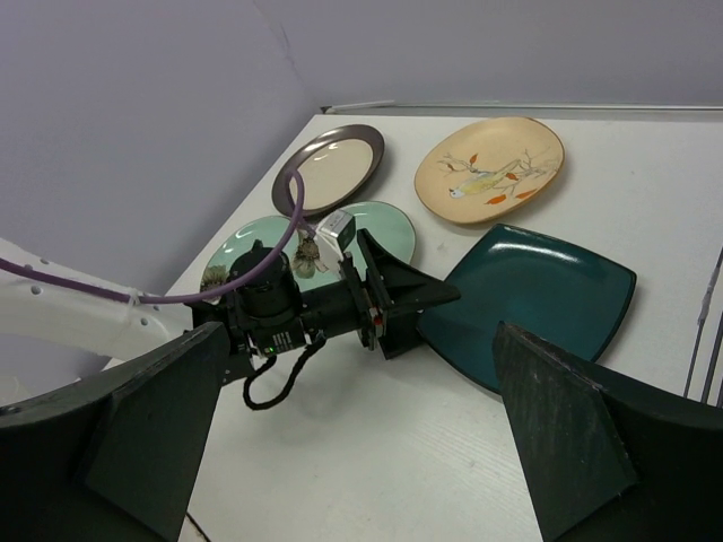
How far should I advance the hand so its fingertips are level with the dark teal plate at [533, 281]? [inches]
8.9 inches
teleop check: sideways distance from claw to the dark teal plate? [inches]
right by 7.5 inches
